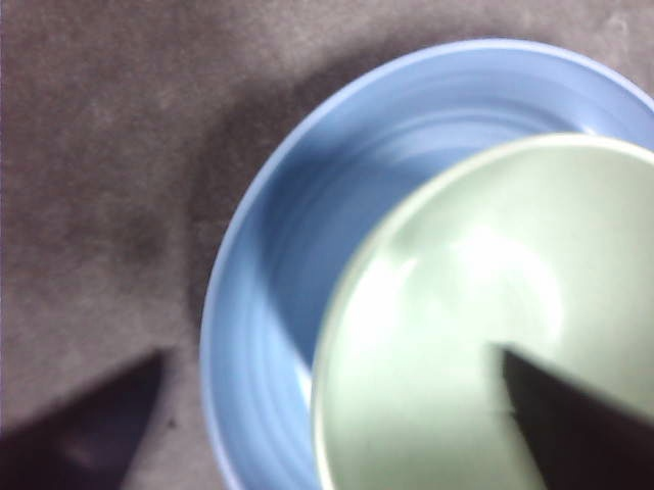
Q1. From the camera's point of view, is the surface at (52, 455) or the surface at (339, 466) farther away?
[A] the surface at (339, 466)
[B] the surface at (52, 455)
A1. [A]

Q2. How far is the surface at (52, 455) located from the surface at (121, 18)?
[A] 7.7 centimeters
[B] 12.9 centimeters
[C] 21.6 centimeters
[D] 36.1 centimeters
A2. [B]

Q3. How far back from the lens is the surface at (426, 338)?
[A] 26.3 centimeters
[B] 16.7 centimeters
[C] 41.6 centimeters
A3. [B]

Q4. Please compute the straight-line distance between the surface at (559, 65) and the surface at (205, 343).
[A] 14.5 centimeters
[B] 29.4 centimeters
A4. [A]

